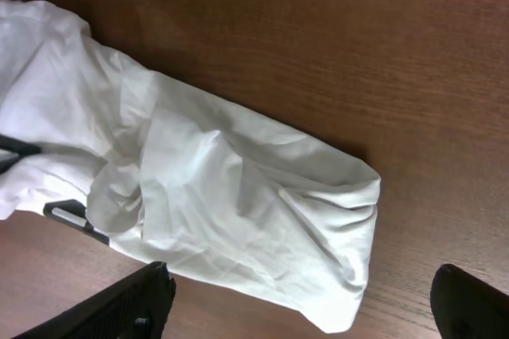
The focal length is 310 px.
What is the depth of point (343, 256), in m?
0.247
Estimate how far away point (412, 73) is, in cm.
24.2
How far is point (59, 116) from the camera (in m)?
0.270
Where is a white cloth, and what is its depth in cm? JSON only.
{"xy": [228, 198], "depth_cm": 25.3}
